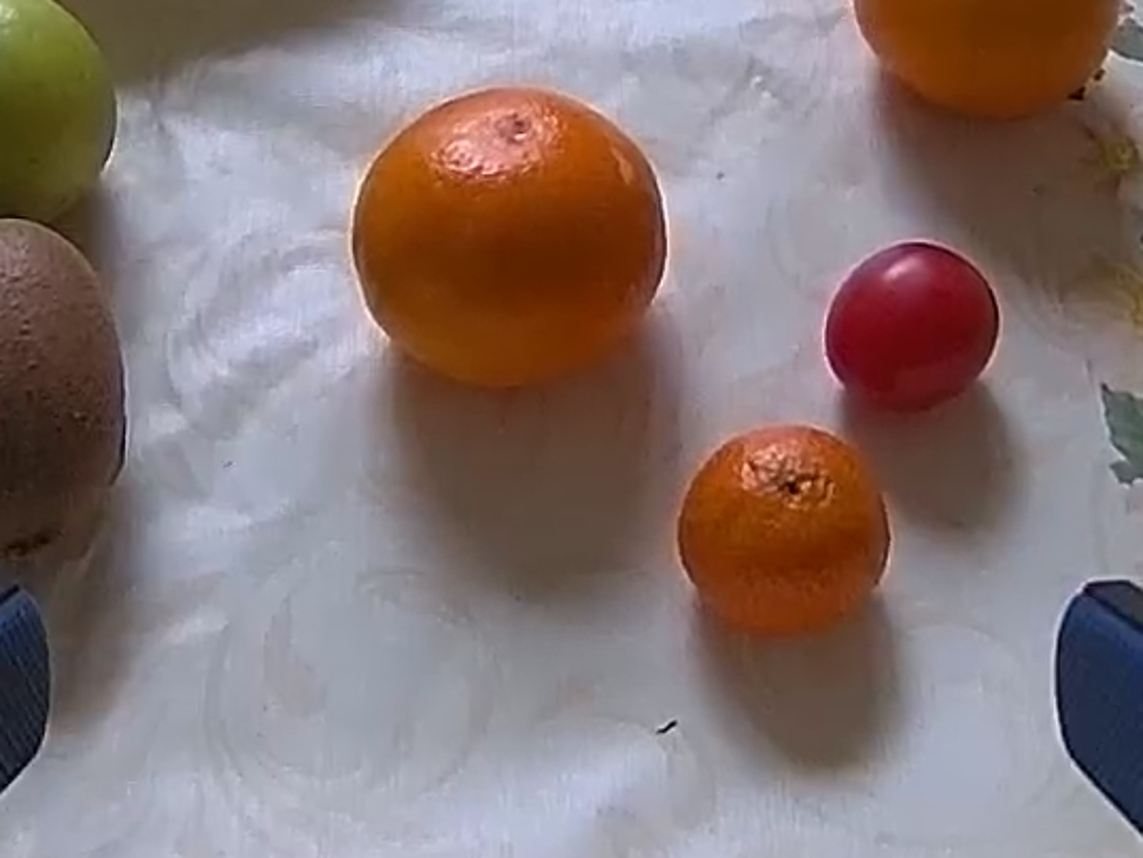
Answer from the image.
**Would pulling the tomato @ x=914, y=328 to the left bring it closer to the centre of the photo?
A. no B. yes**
B

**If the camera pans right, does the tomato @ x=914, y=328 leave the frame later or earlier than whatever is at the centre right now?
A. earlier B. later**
B

